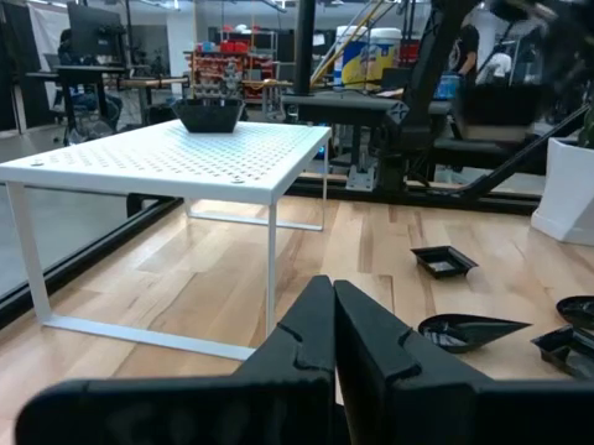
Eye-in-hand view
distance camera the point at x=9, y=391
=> 30.7 cm
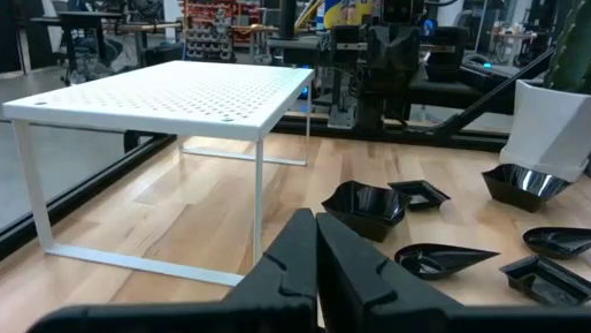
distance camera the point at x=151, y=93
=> 37.0 cm
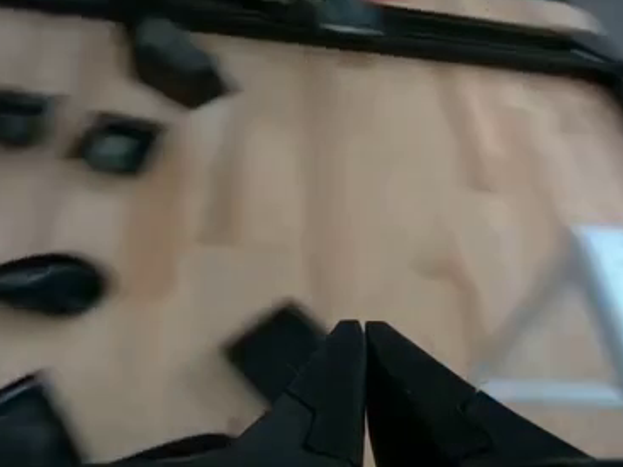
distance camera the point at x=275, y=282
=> 39.0 cm
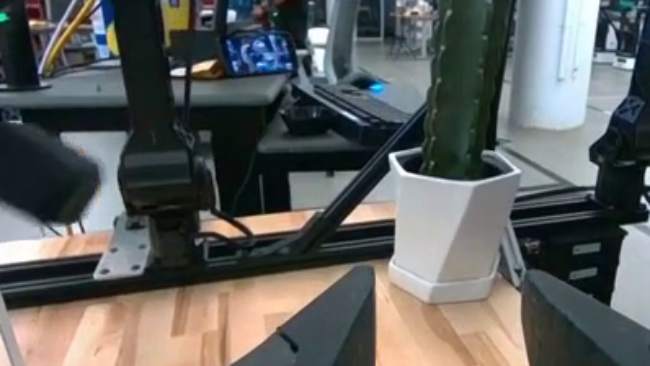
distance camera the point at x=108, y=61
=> 119.1 cm
